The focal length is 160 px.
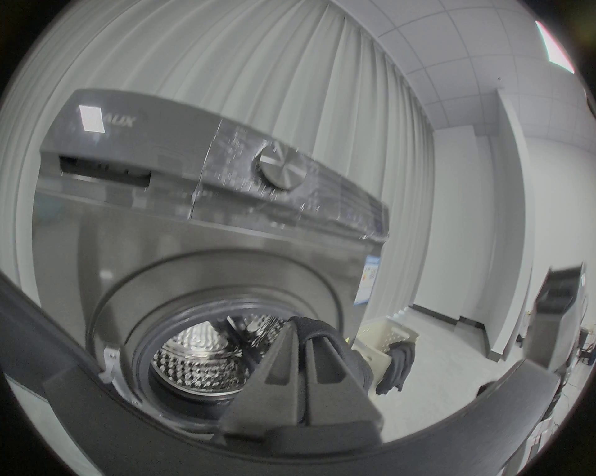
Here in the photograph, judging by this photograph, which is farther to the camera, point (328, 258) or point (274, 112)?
point (274, 112)

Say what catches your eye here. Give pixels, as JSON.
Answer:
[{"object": "drum", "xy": [198, 360]}]

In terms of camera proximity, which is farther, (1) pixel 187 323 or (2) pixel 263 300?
(2) pixel 263 300

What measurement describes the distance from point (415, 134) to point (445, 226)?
129.5 cm

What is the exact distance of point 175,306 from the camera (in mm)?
149

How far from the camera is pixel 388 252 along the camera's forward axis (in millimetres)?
1204

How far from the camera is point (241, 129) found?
0.157 m

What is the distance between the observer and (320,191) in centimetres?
22.1

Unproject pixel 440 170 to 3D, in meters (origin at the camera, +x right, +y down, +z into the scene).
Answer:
(2.150, -1.017, 1.828)

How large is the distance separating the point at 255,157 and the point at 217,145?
43mm

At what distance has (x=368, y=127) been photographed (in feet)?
2.972

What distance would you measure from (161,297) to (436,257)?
8.763 ft

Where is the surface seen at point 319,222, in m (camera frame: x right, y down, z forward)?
(0.030, -0.021, 0.223)

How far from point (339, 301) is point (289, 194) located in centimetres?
22.1

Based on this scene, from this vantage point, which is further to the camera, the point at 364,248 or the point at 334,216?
the point at 364,248

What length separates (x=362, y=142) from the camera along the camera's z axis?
88.4cm

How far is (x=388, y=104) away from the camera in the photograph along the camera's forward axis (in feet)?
3.416

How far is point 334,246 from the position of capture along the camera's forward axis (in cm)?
25.5
